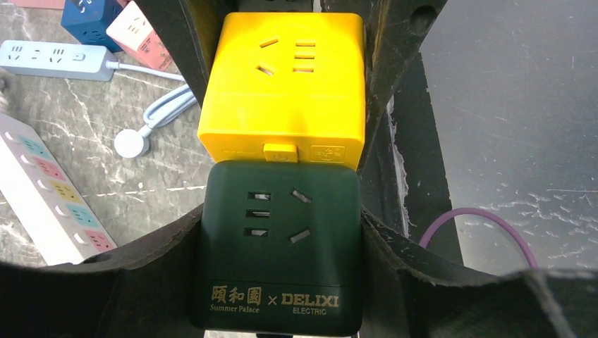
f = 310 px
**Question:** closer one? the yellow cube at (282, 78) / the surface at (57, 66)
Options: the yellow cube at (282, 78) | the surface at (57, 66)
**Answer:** the yellow cube at (282, 78)

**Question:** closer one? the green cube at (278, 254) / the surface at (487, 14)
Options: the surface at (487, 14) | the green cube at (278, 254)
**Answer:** the green cube at (278, 254)

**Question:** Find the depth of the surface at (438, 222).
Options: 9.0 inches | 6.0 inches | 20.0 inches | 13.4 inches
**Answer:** 13.4 inches

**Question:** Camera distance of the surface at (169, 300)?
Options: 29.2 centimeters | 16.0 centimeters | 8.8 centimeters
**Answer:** 8.8 centimeters

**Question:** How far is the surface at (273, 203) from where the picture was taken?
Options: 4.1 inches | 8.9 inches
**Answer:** 4.1 inches

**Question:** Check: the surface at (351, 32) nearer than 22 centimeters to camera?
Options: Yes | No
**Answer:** Yes

